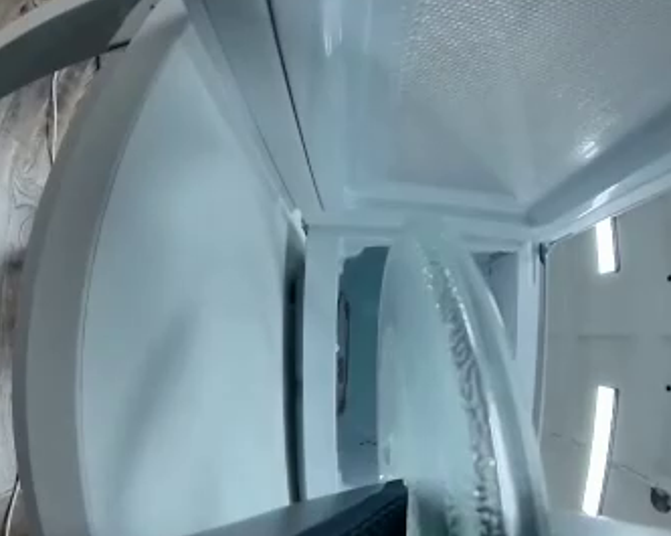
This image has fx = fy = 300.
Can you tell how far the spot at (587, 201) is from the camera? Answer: 158 millimeters or so.
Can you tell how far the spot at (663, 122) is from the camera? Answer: 87 millimeters or so.
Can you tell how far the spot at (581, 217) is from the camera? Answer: 189 millimeters or so.
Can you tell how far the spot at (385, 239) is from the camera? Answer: 276 millimeters or so.
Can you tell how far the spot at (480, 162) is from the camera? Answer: 171 millimeters or so.
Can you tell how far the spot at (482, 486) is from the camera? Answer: 53 millimeters or so.
